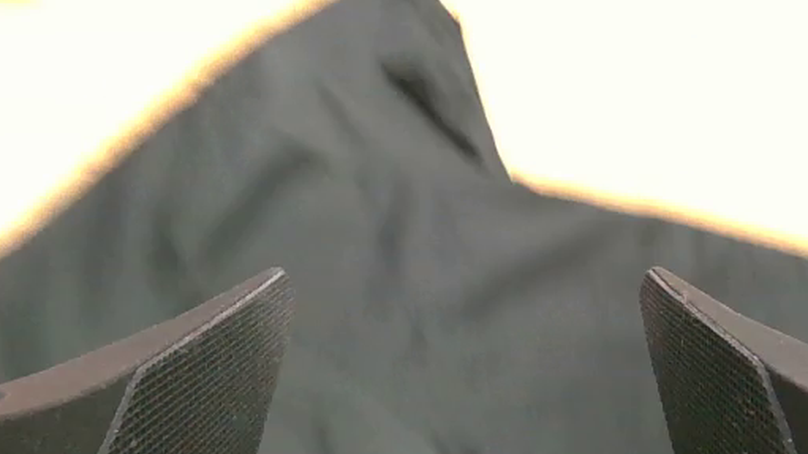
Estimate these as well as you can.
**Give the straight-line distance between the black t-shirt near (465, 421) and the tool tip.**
The separation between the fingertips and the black t-shirt measures 16.4 cm.

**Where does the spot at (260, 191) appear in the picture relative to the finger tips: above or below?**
In the picture, the spot at (260, 191) is above the finger tips.

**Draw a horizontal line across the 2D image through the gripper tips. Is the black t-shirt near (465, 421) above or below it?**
In the 2D image, the black t-shirt near (465, 421) is below the gripper tips.

